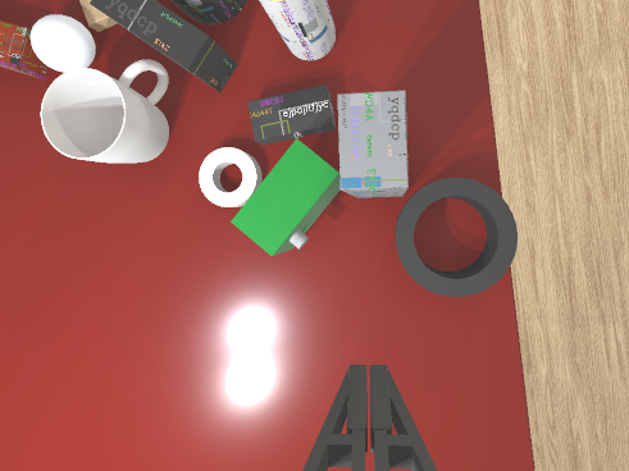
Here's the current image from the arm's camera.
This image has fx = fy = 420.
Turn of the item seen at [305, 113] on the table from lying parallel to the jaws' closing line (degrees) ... 11°
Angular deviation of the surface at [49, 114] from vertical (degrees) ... 2°
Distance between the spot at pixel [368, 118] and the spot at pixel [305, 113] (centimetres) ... 15.0 centimetres
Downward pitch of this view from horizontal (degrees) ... 79°
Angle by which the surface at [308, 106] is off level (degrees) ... 0°
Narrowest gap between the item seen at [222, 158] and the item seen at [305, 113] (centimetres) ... 1.7 centimetres
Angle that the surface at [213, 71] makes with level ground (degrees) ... 90°
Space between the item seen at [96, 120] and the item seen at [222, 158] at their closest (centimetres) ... 5.1 centimetres
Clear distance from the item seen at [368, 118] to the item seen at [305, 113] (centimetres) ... 2.1 centimetres
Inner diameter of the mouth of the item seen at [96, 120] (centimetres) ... 7.9 centimetres
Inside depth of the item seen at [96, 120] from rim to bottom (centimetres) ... 8.6 centimetres
